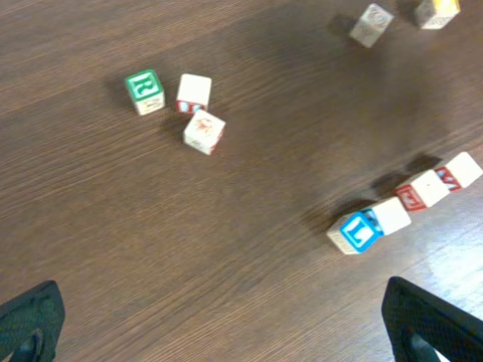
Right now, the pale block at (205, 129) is 0.245 m from the gripper tips.
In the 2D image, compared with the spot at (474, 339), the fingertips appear higher.
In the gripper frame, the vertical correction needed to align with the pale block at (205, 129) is 0.024 m down.
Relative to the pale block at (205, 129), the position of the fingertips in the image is lower.
